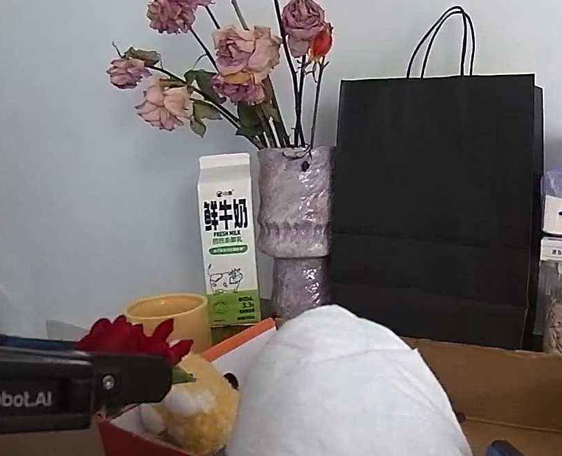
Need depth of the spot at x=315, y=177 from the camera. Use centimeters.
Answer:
67.0
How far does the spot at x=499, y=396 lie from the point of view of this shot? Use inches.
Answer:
15.1
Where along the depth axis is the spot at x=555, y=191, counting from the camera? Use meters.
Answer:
0.473
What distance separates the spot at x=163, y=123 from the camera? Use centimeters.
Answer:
65.8
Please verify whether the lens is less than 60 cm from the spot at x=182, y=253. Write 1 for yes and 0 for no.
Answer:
0
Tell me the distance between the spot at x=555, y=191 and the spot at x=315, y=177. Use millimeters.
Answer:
306
